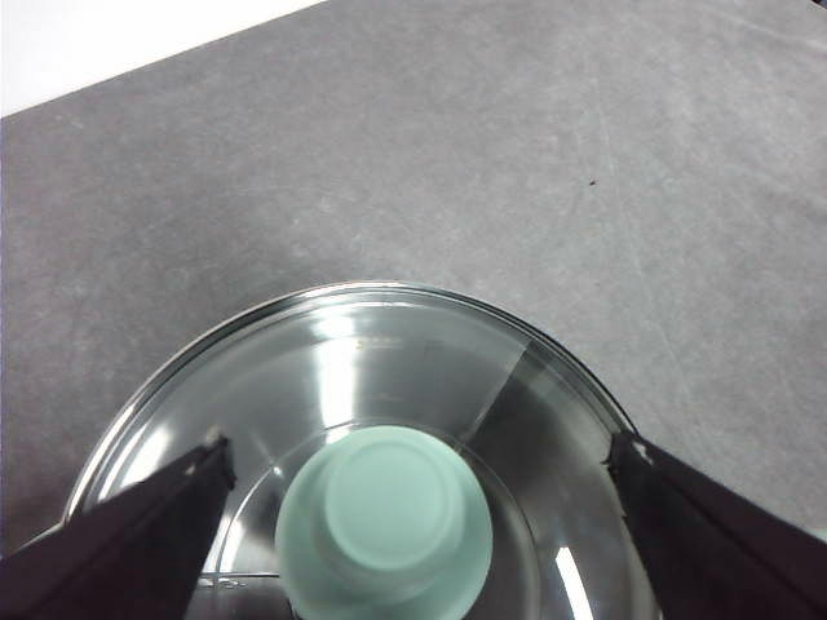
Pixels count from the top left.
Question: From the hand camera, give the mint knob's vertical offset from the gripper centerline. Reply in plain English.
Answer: Estimate: 0.8cm down.

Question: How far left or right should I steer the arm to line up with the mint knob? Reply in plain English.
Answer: That's 0.9cm to the left.

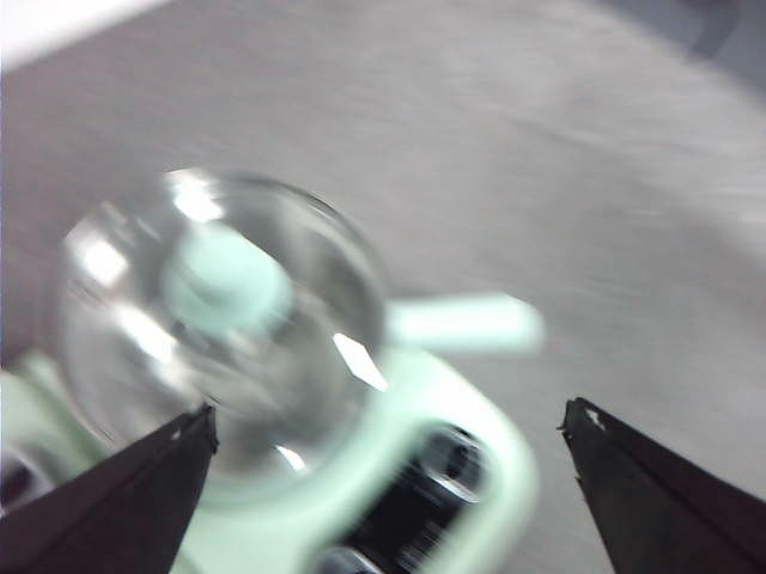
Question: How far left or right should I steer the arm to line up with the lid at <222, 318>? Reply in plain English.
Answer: That's 7.4cm to the left.

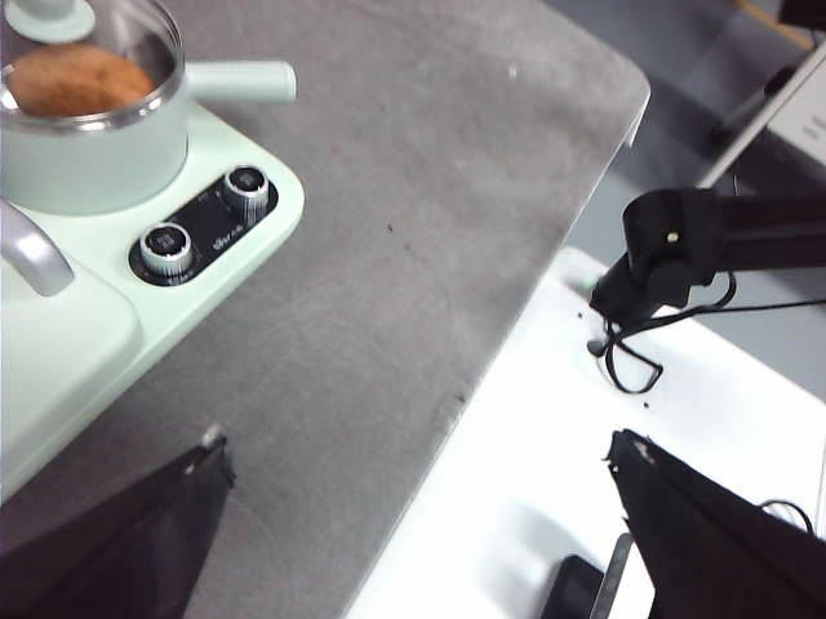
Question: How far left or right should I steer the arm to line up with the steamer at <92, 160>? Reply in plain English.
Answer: That's 21.5cm to the left.

